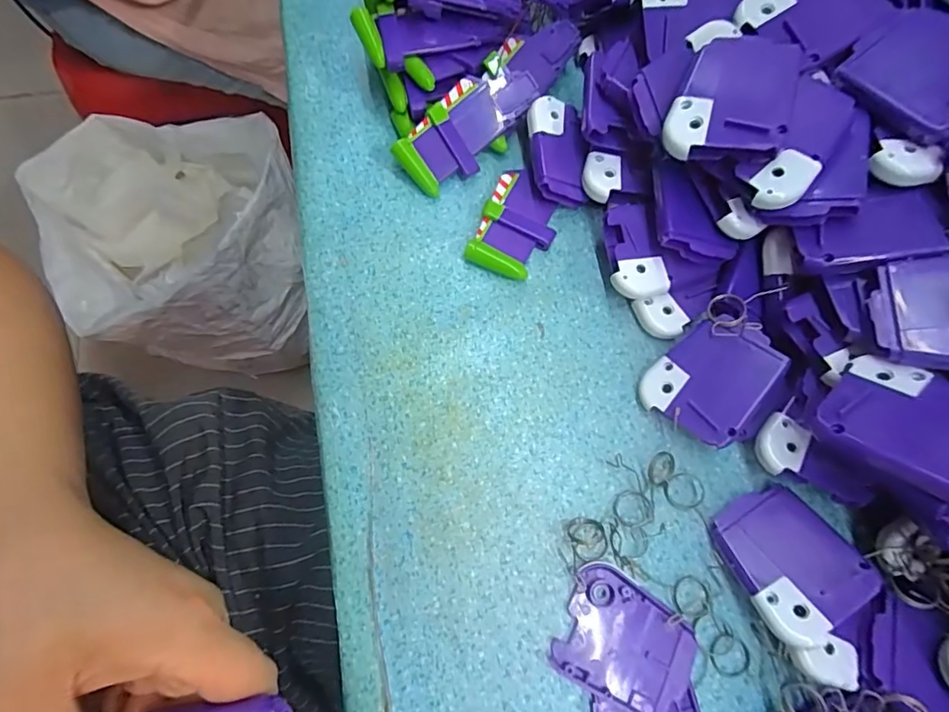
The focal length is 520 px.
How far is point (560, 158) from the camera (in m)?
0.295
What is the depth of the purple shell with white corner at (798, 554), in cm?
24.3
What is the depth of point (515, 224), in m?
0.299
